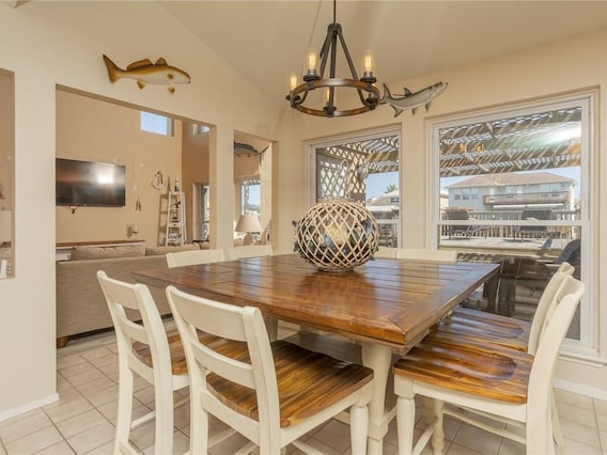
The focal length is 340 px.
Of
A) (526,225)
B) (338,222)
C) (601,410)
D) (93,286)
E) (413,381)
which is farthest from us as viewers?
(93,286)

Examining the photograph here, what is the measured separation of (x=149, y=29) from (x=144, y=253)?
2103mm

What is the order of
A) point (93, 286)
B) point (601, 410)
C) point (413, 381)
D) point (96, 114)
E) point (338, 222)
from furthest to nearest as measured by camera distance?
point (96, 114)
point (93, 286)
point (601, 410)
point (338, 222)
point (413, 381)

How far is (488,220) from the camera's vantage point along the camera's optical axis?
2.66m

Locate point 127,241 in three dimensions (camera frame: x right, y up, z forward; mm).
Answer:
(-3303, -272, 6471)

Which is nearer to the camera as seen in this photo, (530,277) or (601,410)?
(601,410)

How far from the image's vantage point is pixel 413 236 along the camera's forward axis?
297 cm

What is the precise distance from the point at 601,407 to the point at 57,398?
334 cm

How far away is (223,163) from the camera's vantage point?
125 inches

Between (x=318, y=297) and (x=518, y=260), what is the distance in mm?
2107

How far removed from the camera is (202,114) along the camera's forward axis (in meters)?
3.02

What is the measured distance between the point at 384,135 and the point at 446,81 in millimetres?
728

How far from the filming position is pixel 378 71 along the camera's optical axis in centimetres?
285

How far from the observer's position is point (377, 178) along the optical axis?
132 inches

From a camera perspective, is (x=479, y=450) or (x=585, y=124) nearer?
(x=479, y=450)

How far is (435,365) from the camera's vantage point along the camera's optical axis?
1.21 meters

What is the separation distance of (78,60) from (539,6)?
293 cm

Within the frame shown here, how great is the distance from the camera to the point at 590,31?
212 centimetres

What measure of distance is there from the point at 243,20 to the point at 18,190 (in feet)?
6.39

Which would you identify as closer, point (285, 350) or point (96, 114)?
point (285, 350)

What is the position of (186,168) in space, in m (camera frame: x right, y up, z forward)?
(-2.58, 1.31, 7.57)

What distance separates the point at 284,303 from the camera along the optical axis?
42.6 inches

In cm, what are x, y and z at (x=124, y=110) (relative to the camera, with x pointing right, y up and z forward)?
(-339, 222, 653)
